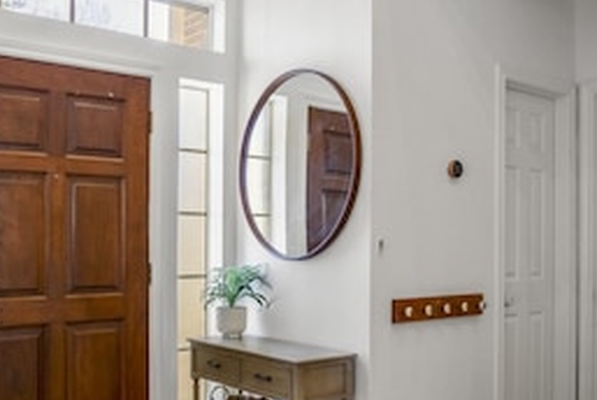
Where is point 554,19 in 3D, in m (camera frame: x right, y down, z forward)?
(1.39, -0.96, 4.19)

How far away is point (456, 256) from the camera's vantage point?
3565 millimetres

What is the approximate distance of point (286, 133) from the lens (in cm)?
362

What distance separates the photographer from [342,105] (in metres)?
3.35

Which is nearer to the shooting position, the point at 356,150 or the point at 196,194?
the point at 356,150

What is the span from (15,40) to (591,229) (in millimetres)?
3092

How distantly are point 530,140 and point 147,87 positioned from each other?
204 cm

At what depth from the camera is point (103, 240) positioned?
3495mm

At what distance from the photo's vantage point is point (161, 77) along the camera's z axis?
12.2 ft

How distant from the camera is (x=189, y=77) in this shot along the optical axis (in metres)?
3.82

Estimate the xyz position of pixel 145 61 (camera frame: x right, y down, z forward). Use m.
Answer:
(-0.73, -0.65, 3.65)

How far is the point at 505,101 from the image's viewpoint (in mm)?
3914

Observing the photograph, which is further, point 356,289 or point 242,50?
point 242,50

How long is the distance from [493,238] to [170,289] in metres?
1.62

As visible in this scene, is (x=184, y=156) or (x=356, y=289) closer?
(x=356, y=289)

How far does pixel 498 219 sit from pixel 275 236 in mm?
1121

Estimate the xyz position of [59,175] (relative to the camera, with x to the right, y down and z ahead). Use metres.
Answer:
(-1.07, -0.10, 3.39)

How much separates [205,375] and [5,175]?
4.14 ft

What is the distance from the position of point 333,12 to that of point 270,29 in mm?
437

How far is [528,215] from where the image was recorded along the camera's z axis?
406 cm

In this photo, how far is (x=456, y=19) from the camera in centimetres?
364
